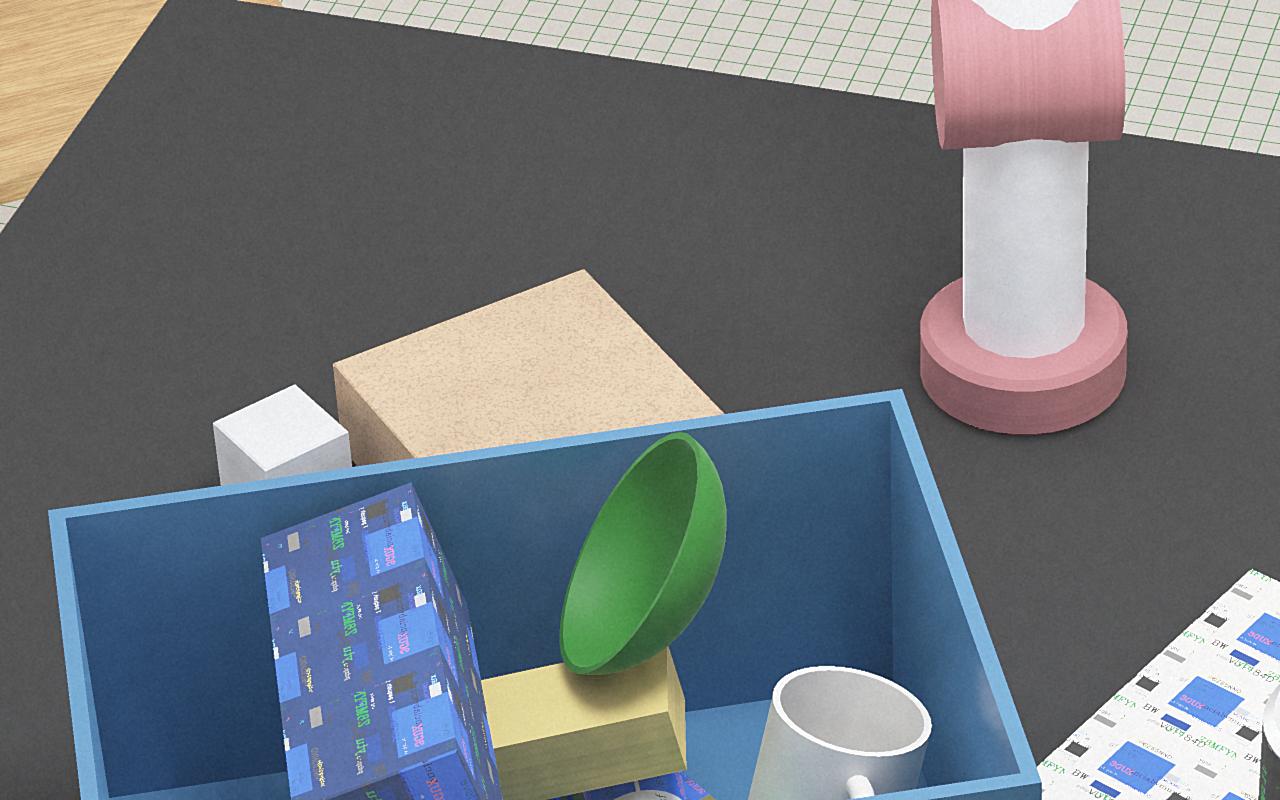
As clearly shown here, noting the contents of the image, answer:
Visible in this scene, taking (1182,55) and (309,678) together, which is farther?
(1182,55)

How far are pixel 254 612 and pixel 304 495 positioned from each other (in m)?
0.069

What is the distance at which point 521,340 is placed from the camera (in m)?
2.270

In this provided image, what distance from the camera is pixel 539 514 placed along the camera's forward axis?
2.041 m

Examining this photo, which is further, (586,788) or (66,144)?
(66,144)

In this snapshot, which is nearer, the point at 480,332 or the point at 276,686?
the point at 276,686

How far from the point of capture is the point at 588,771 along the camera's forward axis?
77.05 inches

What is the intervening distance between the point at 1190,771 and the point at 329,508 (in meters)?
0.403

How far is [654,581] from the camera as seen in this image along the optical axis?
6.578 ft

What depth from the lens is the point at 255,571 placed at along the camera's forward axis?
6.670ft

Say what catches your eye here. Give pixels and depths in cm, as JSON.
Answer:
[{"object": "bowl", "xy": [645, 560], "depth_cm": 201.2}]

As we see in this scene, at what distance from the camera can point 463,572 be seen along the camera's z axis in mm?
2054

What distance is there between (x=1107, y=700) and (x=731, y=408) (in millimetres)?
283

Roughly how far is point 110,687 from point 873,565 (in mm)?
349

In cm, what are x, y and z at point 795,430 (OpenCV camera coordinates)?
(6.9, 1.4, 203.7)

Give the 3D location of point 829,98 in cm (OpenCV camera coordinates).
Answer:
(10.4, -16.5, 251.8)

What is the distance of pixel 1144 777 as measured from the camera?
2.058 m

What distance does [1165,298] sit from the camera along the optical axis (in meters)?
2.364
